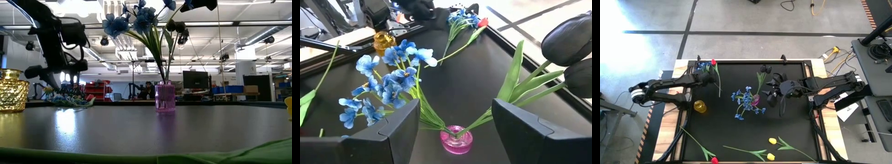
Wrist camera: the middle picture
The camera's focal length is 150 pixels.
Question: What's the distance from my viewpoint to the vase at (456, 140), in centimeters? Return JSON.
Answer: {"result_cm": 31.0}

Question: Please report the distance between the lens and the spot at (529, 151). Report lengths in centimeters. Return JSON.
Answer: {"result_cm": 6.9}

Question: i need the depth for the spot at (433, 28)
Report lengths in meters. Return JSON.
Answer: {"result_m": 0.432}

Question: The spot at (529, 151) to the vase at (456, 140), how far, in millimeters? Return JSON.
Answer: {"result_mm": 258}

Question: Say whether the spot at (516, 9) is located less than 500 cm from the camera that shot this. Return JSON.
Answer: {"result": true}

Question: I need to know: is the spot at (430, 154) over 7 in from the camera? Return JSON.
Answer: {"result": true}

